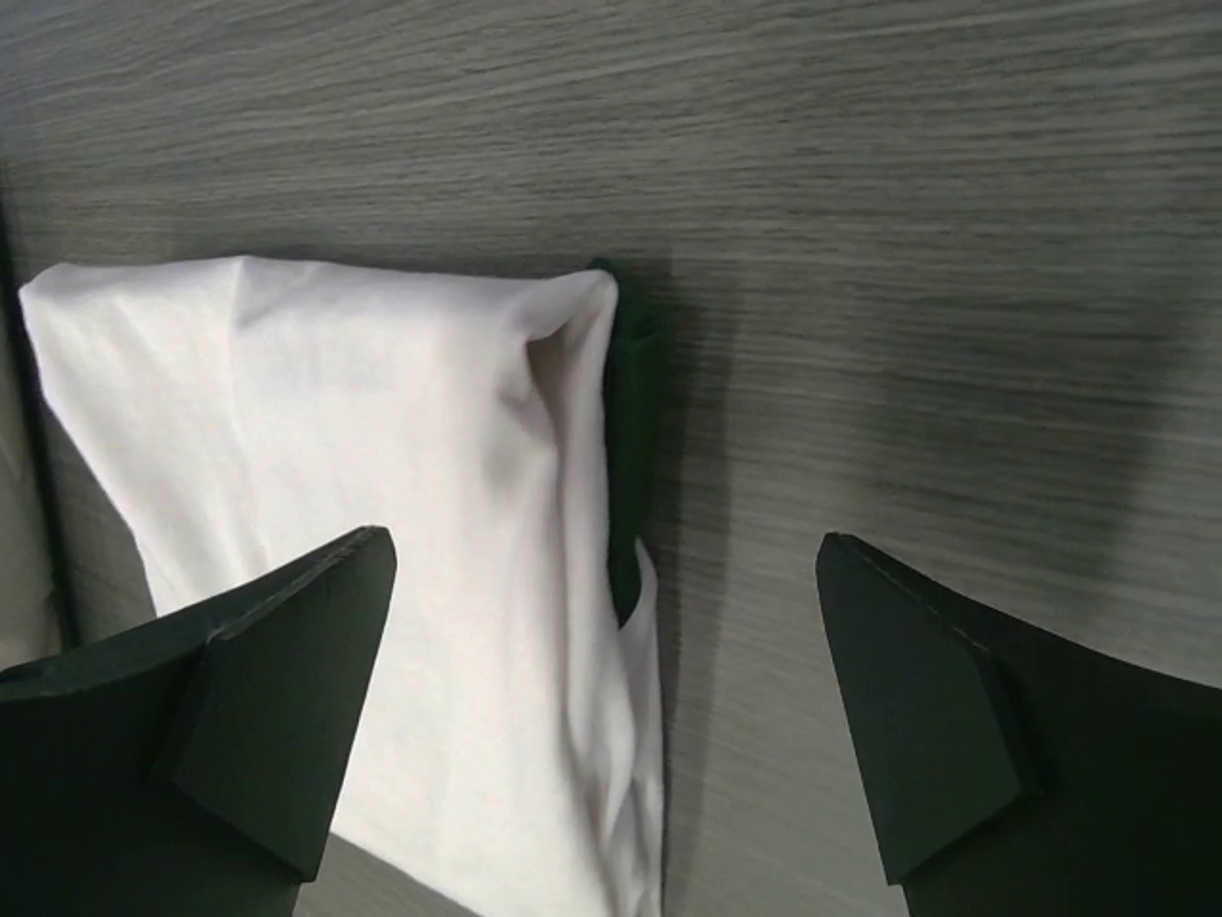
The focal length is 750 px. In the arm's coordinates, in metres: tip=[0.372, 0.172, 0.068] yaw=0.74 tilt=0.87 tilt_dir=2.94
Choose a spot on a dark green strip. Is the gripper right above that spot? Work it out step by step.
Dark green strip: at (632, 419)
Going straight down, the gripper lands at: (714, 497)
Gap right in the image ≈ -0.015 m
Gap up in the image ≈ 0.021 m
Image right, in the arm's axes = (cos(yaw), sin(yaw)) = (cos(0.74), sin(0.74)) = (0.738, 0.674)
Image up, in the arm's axes = (-sin(yaw), cos(yaw)) = (-0.674, 0.738)
Move = gap right × image right + gap up × image up = -0.015 × (0.738, 0.674) + 0.021 × (-0.674, 0.738) = (-0.025, 0.005) m
New position = tip + move = (0.372, 0.172) + (-0.025, 0.005) = (0.347, 0.177) m
Distance to move = √((-0.025)² + 0.005²) = 0.025 m
Lined up (within 0.02 m)? 0.025 ≥ 0.02, so no
